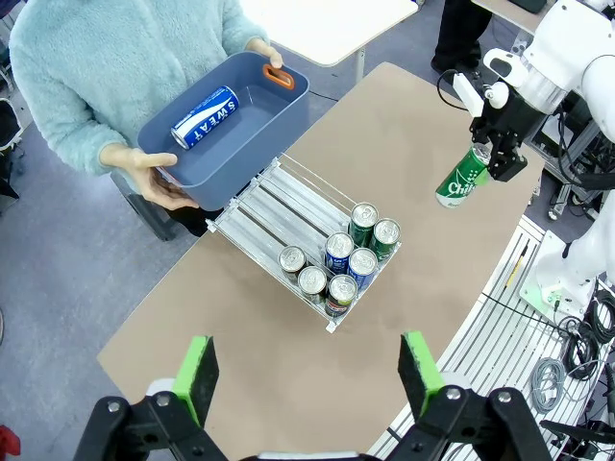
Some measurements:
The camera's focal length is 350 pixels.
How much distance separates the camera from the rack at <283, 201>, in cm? 81.7 cm
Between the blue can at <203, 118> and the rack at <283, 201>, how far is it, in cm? 29.8 cm
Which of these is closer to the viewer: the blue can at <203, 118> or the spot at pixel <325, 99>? the blue can at <203, 118>
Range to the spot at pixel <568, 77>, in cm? 32.6 cm
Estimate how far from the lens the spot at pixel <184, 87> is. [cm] 63.2 cm
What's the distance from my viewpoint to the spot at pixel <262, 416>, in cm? 64.1 cm
